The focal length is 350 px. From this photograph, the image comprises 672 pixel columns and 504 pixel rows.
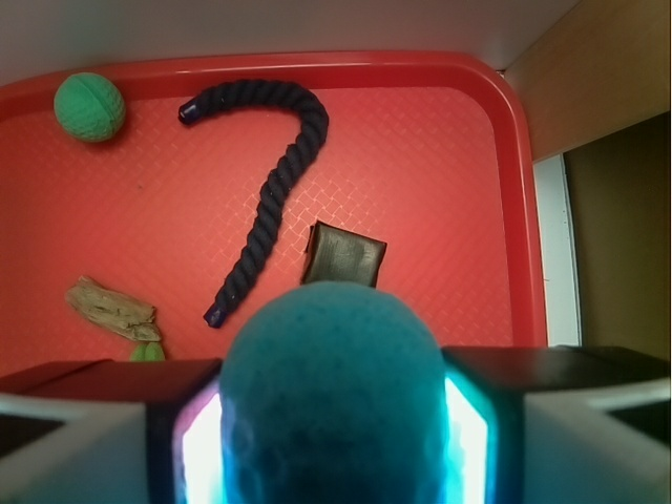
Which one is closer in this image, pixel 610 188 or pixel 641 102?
pixel 641 102

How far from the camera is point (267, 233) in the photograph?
0.704ft

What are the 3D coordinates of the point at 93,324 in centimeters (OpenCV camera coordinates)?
(-14.3, 4.3, 21.2)

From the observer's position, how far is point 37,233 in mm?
209

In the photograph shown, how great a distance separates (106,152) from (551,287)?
0.318 metres

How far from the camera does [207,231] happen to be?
220 mm

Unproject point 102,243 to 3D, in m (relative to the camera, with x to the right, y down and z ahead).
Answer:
(-0.137, -0.009, 0.214)

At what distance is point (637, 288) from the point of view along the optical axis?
0.681 ft

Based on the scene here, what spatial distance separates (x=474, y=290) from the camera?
23.7 centimetres

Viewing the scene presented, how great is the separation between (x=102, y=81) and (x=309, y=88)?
12.6cm

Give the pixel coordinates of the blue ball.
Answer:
[333,358]

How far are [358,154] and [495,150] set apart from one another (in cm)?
9.9

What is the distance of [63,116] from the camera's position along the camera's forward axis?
18.5 centimetres

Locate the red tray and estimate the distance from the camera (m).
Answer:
(441, 159), 0.236 m

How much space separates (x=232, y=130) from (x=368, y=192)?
9.7cm

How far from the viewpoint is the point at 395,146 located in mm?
233

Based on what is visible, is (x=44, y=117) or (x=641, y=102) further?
(x=44, y=117)

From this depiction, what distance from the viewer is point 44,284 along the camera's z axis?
0.210 m

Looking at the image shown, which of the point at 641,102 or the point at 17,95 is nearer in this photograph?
the point at 641,102
